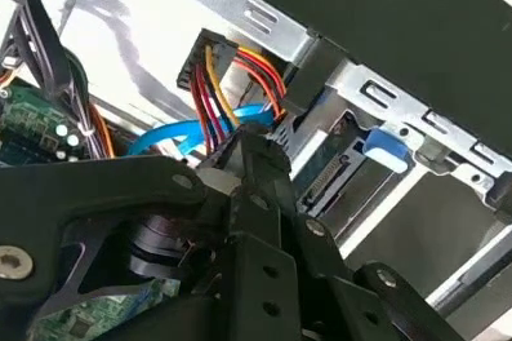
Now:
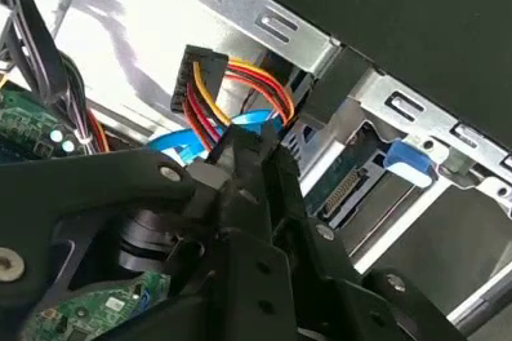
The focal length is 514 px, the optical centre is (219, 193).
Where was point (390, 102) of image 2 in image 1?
[364, 90]
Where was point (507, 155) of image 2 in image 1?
[476, 141]
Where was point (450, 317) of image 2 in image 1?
[430, 300]
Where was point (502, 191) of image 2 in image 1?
[475, 178]
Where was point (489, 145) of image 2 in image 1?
[459, 131]
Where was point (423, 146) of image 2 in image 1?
[399, 134]
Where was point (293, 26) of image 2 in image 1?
[272, 18]
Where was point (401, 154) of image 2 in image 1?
[379, 141]
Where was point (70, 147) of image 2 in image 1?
[74, 142]
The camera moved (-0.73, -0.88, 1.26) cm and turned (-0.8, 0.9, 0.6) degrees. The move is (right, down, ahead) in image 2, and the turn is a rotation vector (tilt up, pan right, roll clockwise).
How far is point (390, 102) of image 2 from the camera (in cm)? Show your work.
In image 1: (364, 90)
Lens distortion: small
Without the rotation = (364, 90) rotated by (0.8, -0.9, -0.6) degrees = (355, 82)
Parallax in x = 355 - 390 = -35 px
Pixels from centre = 355 - 219 = 136 px
Depth = (focal length · move right - pixels from centre · move ahead) / parallax = (514 · (-0.73) - 136 · 1.26) / (-35) = (-375.22 - 171.36) / (-35) = -546.58 / (-35) = 15.6 cm
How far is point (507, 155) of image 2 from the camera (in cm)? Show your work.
In image 1: (476, 141)
Lens distortion: small
Without the rotation = (476, 141) rotated by (0.8, -0.9, -0.6) degrees = (466, 132)
Parallax in x = 466 - 507 = -41 px
Pixels from centre = 466 - 219 = 247 px
Depth = (focal length · move right - pixels from centre · move ahead) / parallax = (514 · (-0.73) - 247 · 1.26) / (-41) = (-375.22 - 311.22) / (-41) = -686.44 / (-41) = 16.7 cm
